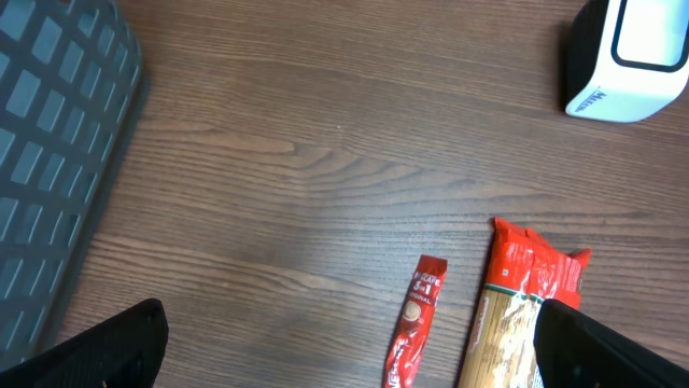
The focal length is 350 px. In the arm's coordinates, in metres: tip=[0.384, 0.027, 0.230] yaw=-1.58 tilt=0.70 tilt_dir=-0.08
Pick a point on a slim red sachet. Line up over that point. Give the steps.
Slim red sachet: at (403, 361)
Where the gripper would land: (328, 293)
Gap right in the image ~ 0.068 m
Gap up in the image ~ -0.056 m
Image right, in the arm's axes = (cos(yaw), sin(yaw)) = (cos(-1.58), sin(-1.58)) = (-0.009, -1.000)
Image up, in the arm's axes = (-sin(yaw), cos(yaw)) = (1.000, -0.009)
Move = gap right * image right + gap up * image up = 0.068 * (-0.009, -1.000) + (-0.056) * (1.000, -0.009) = (-0.057, -0.067) m
Goal = tip + move = (0.384, 0.027) + (-0.057, -0.067) = (0.327, -0.040) m
Distance to move = sqrt((-0.057)**2 + (-0.067)**2) = 0.088 m
Lined up to begin with (within 0.02 m)? 0.088 >= 0.02, so no
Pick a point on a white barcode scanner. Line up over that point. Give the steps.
White barcode scanner: at (628, 52)
Where the gripper would land: (328, 293)
Gap right in the image ~ 0.271 m
Gap up in the image ~ 0.219 m
Image right, in the arm's axes = (cos(yaw), sin(yaw)) = (cos(-1.58), sin(-1.58)) = (-0.009, -1.000)
Image up, in the arm's axes = (-sin(yaw), cos(yaw)) = (1.000, -0.009)
Move = gap right * image right + gap up * image up = 0.271 * (-0.009, -1.000) + 0.219 * (1.000, -0.009) = (0.217, -0.273) m
Goal = tip + move = (0.384, 0.027) + (0.217, -0.273) = (0.601, -0.246) m
Distance to move = sqrt(0.217**2 + (-0.273)**2) = 0.349 m
Lined up to begin with (within 0.02 m)? 0.349 >= 0.02, so no
